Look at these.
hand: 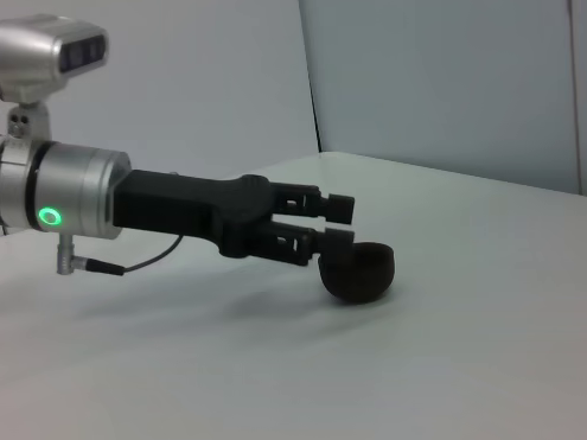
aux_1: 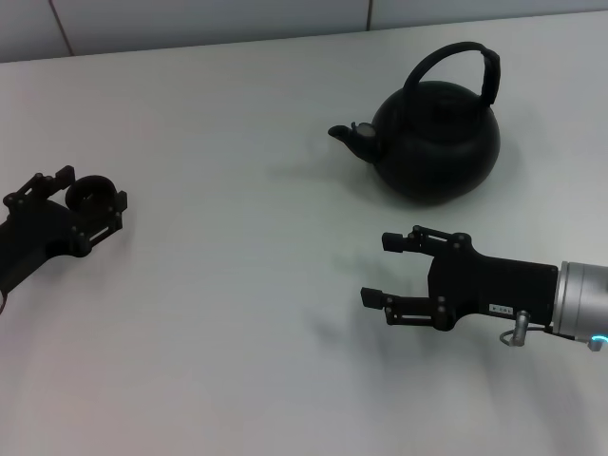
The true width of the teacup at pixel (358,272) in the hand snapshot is 4.8 centimeters.
